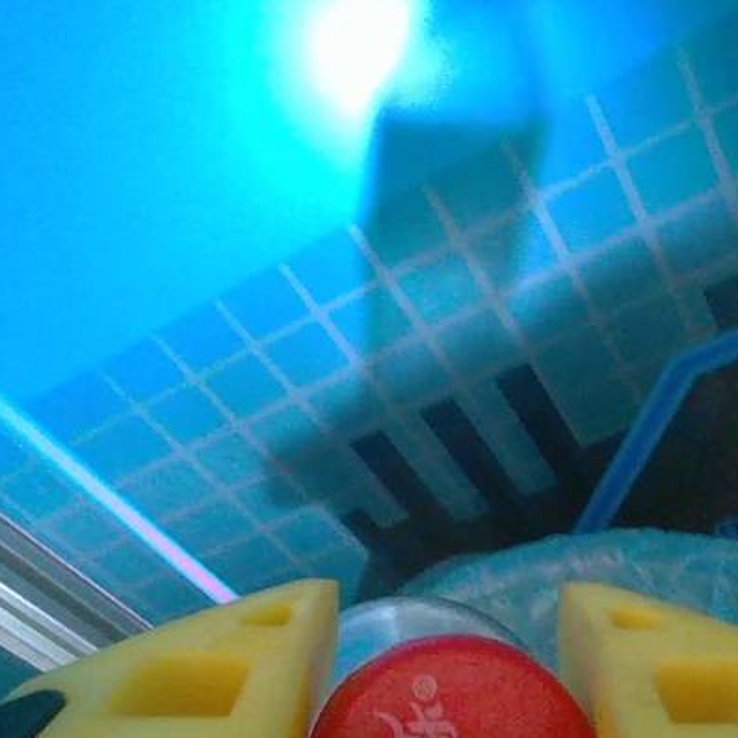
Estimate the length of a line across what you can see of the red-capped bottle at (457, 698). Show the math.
Real span ~ 2.4 cm
Endpoints: (329, 698), (569, 698)
Span in pixels = 569 - 329 = 240 px
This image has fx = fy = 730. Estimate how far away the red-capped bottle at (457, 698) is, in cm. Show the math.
Depth = focal length * real span / span in pixels = 730 * 2.4 / 240 = 7.3 cm
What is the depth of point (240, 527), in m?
0.422
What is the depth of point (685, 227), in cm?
32.0
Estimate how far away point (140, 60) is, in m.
0.276
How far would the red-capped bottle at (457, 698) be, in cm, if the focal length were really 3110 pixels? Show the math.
Depth = focal length * real span / span in pixels = 3110 * 2.4 / 240 = 31.1 cm
